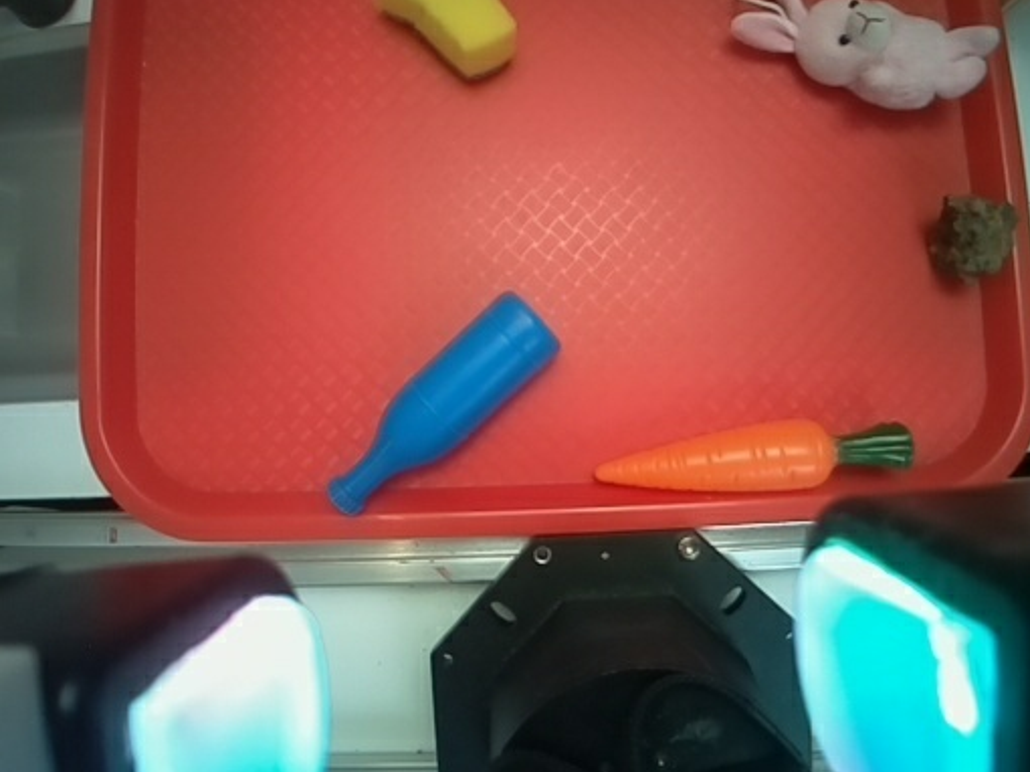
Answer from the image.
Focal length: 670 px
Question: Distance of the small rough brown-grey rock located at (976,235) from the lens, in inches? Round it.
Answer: 11

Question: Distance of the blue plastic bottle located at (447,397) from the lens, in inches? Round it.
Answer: 10

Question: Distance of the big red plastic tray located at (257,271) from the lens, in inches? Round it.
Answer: 11

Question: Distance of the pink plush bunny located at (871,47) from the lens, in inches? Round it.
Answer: 11

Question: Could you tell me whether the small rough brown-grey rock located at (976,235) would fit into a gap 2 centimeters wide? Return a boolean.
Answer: False

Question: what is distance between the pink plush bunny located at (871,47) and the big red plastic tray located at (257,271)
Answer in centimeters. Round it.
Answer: 28

